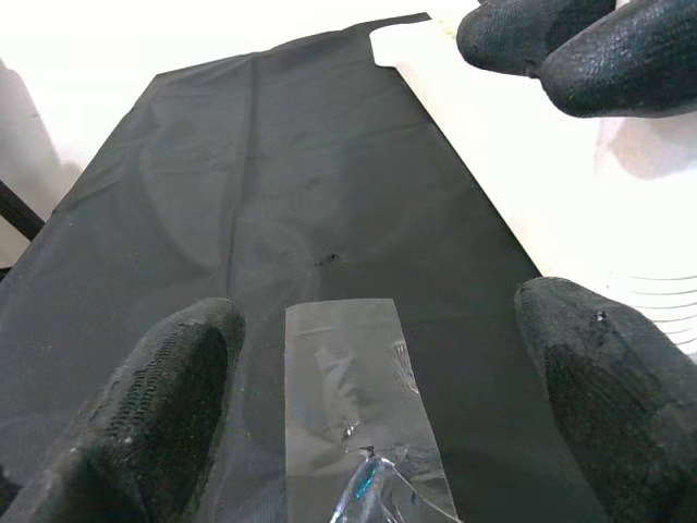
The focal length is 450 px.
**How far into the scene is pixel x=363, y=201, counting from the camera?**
31.5 cm

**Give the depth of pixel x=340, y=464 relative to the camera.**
17.9 cm

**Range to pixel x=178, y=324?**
8.1 cm

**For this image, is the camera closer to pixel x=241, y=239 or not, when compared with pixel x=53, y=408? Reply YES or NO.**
NO

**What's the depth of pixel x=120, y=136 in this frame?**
49.7 cm

